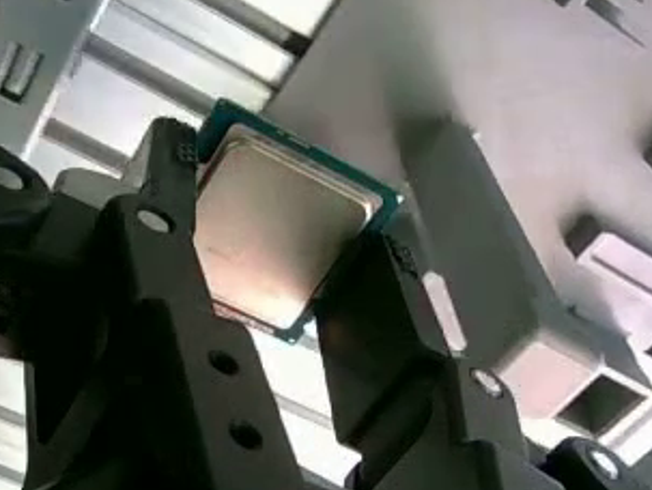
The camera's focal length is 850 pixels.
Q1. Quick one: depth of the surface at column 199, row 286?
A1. 10.1 centimetres

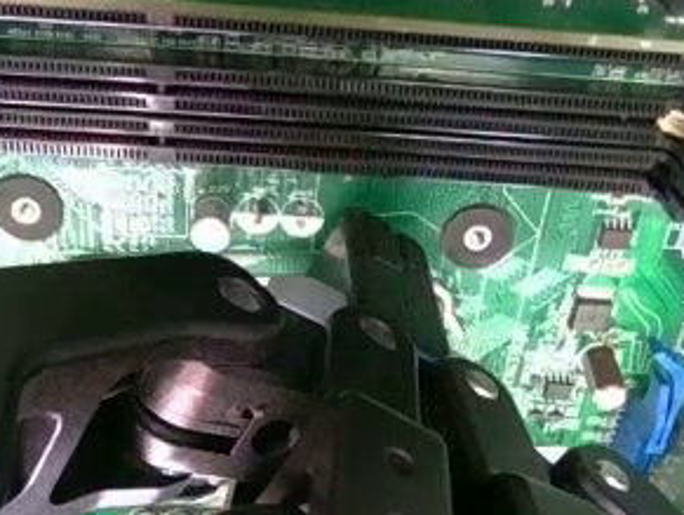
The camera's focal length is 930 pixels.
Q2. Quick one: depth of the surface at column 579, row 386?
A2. 17.6 centimetres

